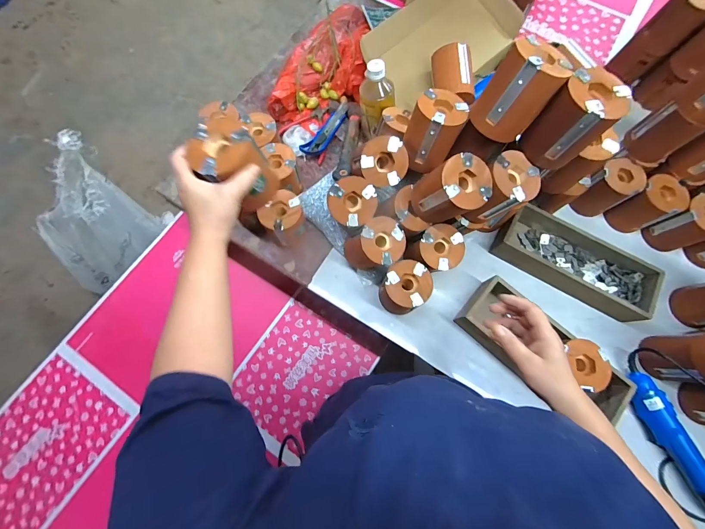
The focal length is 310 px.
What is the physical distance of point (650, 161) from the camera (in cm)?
60.9

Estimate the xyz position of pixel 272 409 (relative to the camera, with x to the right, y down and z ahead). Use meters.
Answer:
(-0.198, 0.361, 0.782)

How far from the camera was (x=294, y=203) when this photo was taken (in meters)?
0.563

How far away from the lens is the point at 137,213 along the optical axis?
43.08 inches

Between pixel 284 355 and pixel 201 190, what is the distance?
562 millimetres

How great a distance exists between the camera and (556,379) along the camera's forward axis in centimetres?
33.0

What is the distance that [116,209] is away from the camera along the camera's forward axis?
100.3 centimetres

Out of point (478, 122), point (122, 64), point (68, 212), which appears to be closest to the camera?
point (478, 122)

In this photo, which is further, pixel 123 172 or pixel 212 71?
pixel 212 71

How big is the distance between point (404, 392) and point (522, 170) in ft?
1.223

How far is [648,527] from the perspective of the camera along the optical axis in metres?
0.190

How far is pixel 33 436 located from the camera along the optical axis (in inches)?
30.13

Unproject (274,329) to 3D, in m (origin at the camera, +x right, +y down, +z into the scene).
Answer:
(-0.207, 0.172, 0.831)

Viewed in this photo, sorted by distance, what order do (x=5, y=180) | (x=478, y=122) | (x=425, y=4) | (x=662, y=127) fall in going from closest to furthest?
(x=478, y=122), (x=662, y=127), (x=425, y=4), (x=5, y=180)

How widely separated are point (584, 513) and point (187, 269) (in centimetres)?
37.6

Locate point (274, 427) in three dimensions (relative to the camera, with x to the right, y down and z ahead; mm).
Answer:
(-193, 402, 772)

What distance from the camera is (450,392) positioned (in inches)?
11.71

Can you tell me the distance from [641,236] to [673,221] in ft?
0.223

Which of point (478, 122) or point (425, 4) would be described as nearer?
point (478, 122)

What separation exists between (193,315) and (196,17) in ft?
6.250

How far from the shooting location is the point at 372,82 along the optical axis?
0.570 metres

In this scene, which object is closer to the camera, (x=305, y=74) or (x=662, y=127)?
(x=662, y=127)

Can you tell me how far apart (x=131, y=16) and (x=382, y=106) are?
189.5cm
